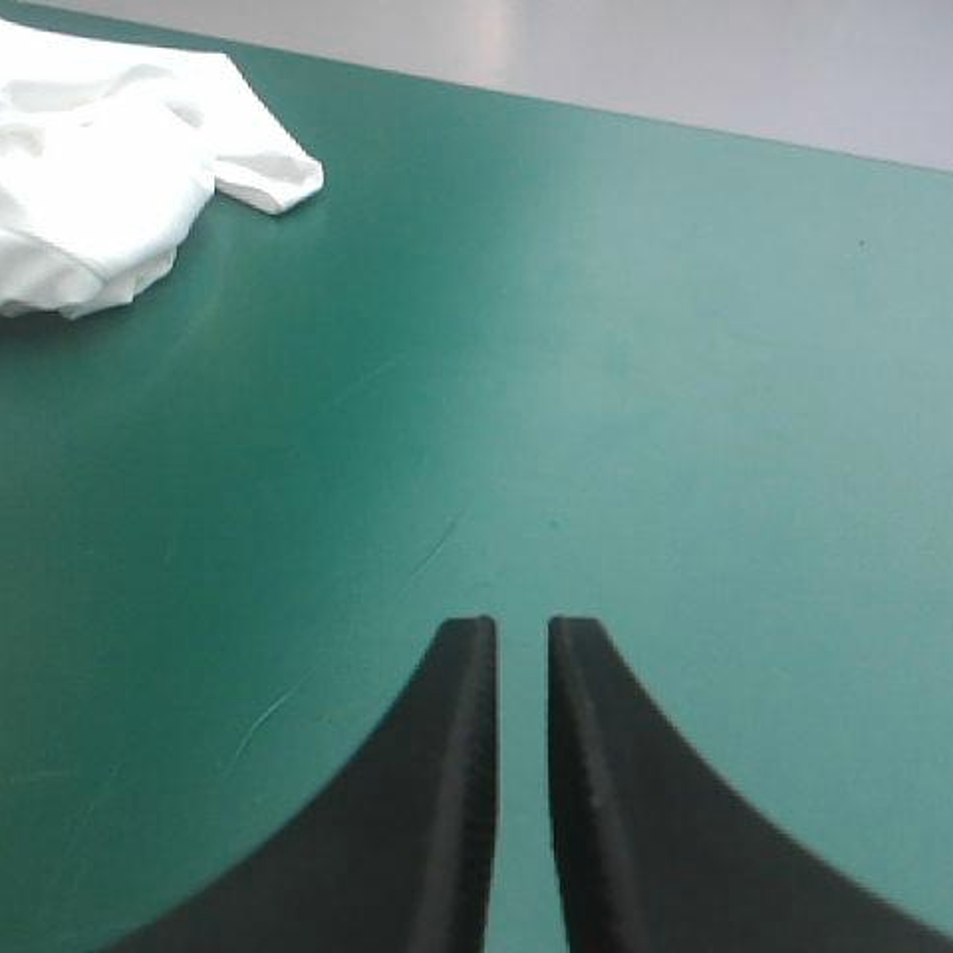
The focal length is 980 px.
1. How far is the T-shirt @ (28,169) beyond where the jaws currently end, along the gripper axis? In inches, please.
11 in along the approach axis.
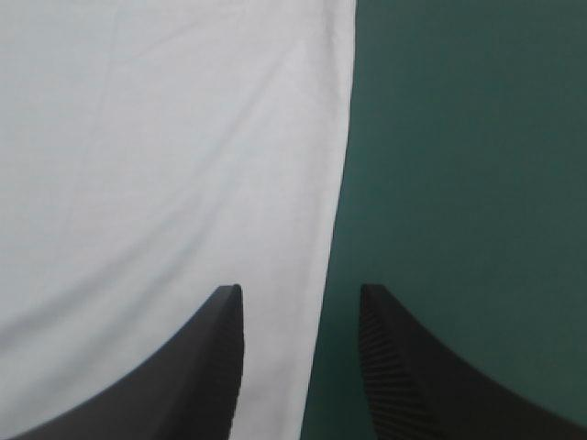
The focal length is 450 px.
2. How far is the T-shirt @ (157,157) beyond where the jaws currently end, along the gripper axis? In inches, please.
6 in along the approach axis.
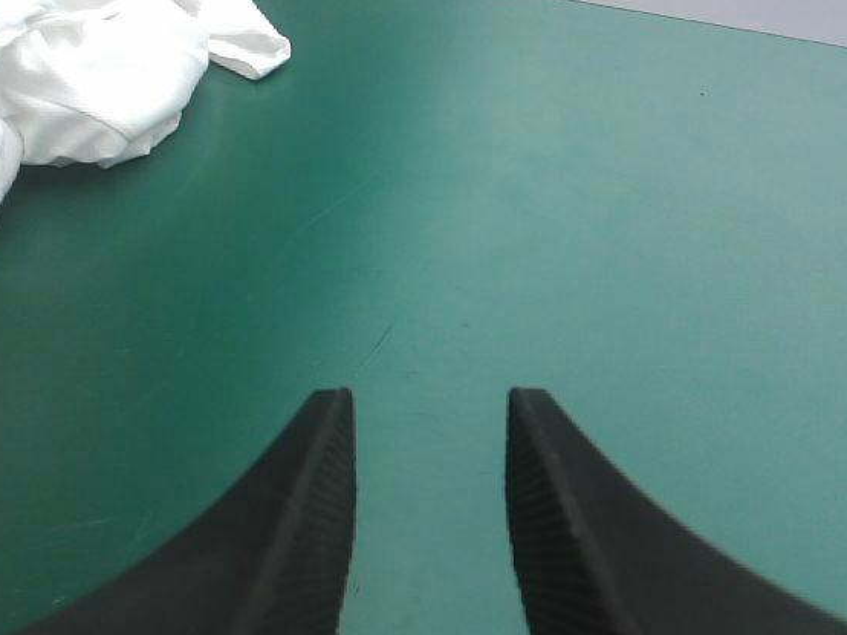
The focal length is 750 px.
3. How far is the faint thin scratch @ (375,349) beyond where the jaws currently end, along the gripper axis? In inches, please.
8 in along the approach axis.
